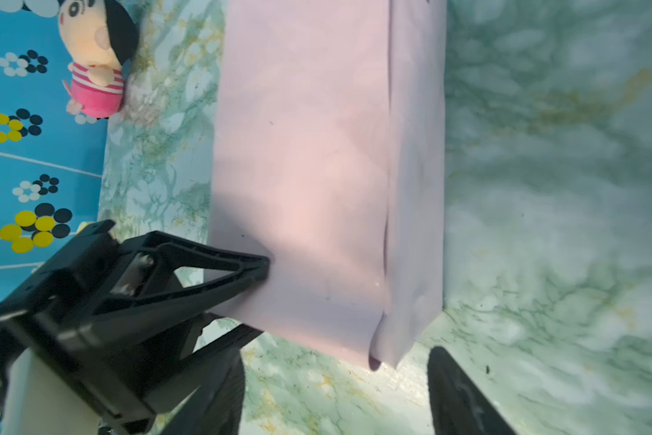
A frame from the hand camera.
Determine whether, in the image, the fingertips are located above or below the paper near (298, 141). The fingertips appear below the paper near (298, 141) in the image.
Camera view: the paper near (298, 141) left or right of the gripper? Looks like left.
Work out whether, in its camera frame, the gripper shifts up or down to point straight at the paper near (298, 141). Up, as the camera sees it.
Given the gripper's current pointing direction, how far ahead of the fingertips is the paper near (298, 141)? 86 millimetres forward.
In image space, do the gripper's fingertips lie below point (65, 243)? Yes.
